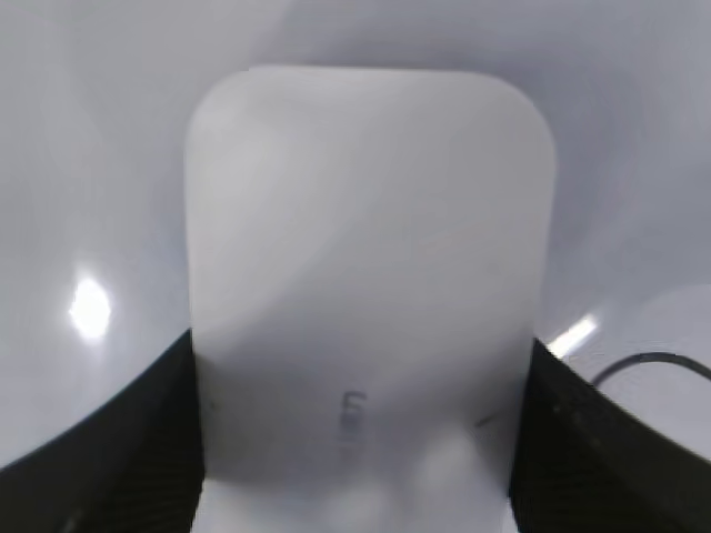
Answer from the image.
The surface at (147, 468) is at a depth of 3in.
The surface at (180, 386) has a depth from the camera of 4in.
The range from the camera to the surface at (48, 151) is 5in.
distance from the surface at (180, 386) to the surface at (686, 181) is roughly 4in
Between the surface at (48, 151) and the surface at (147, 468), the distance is 3in.
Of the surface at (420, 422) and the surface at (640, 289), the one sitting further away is the surface at (640, 289).
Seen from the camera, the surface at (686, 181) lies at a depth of 5in.
